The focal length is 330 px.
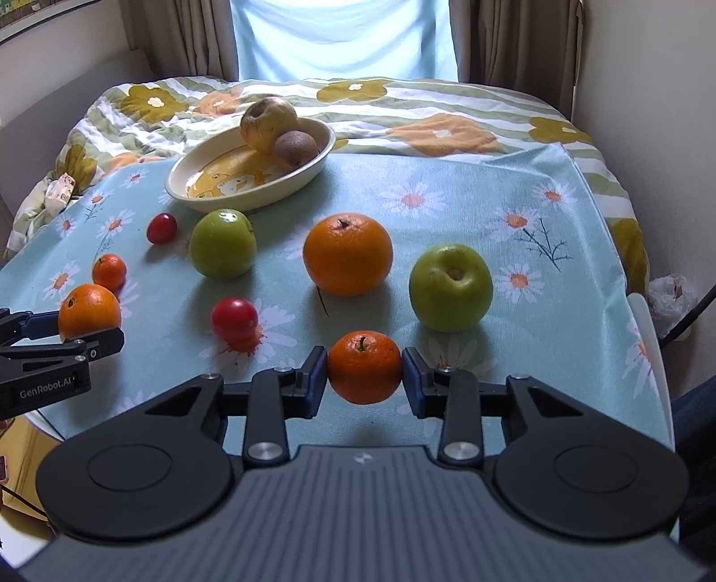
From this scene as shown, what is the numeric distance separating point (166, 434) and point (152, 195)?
0.411 m

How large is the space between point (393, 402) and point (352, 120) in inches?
34.73

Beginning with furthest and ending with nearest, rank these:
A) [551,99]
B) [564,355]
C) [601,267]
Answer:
[551,99], [601,267], [564,355]

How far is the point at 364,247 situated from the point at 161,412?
154 millimetres

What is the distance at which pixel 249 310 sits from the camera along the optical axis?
203 millimetres

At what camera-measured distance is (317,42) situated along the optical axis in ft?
4.362

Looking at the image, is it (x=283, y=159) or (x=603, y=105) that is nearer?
(x=283, y=159)

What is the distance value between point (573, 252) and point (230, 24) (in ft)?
5.865

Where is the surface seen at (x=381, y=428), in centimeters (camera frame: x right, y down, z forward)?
(1.0, 8.3, 16.6)

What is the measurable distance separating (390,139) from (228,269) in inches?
25.91

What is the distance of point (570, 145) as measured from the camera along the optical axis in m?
0.696

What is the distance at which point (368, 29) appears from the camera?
1.252 meters

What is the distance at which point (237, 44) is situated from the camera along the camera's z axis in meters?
1.371

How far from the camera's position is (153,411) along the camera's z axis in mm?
67

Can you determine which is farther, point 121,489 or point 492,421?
point 492,421

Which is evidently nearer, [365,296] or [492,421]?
[492,421]

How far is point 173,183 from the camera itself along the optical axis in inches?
12.56

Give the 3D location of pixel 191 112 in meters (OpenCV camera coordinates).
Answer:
(-0.702, -0.668, 1.129)

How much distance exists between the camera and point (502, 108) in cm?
92.8

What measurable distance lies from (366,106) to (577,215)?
33.39 inches

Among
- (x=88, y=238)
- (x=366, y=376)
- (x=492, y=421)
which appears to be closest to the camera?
(x=366, y=376)

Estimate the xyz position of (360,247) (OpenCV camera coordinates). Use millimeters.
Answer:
(-1, -17, 203)

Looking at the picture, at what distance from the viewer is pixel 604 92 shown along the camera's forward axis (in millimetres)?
793
